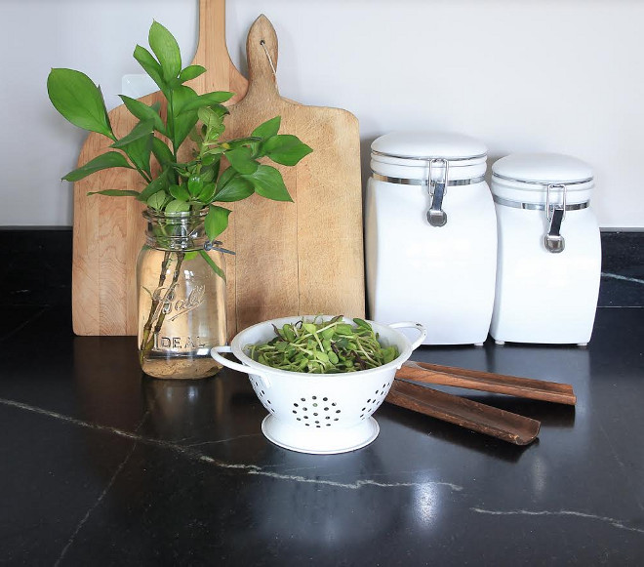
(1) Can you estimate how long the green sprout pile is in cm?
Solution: 15
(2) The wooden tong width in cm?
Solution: 6
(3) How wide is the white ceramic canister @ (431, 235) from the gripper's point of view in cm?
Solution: 15
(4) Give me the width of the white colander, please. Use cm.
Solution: 17
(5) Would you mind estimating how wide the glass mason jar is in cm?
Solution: 9
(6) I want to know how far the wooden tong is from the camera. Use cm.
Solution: 136
